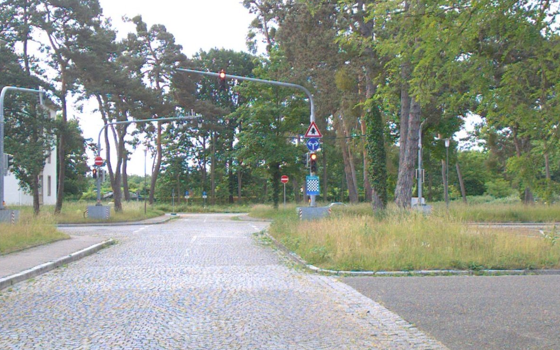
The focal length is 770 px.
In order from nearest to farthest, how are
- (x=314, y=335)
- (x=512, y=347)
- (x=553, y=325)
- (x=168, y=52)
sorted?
(x=512, y=347), (x=314, y=335), (x=553, y=325), (x=168, y=52)

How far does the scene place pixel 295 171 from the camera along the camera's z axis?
66925 millimetres

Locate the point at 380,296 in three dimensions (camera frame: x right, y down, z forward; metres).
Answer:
(1.62, 1.88, 12.50)

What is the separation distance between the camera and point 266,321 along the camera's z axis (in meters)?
9.62

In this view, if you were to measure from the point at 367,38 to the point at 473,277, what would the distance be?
7.83 metres

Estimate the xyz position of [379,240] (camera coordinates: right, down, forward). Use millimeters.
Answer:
(2663, 1672, 20639)

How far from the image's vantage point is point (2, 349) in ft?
25.6

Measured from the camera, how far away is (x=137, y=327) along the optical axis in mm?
8948

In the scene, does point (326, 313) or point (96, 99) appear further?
point (96, 99)

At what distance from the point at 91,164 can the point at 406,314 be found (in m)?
47.3

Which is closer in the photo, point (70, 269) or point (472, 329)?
point (472, 329)

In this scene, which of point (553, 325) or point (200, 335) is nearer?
point (200, 335)

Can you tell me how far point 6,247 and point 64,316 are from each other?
11.5m

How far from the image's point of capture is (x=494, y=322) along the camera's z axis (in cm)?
972

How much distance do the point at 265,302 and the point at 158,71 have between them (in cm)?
6689

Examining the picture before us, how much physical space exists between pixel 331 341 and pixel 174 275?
7245 mm

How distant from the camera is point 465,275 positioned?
52.8ft

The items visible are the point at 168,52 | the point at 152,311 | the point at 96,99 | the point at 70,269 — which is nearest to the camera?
the point at 152,311

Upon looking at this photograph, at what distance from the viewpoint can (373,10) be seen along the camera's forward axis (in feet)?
30.2

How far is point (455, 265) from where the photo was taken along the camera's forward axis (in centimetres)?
1667

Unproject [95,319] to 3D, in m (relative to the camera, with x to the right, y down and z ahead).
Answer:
(-2.34, 1.75, 9.62)

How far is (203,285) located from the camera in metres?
13.3

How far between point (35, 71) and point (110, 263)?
3339 centimetres
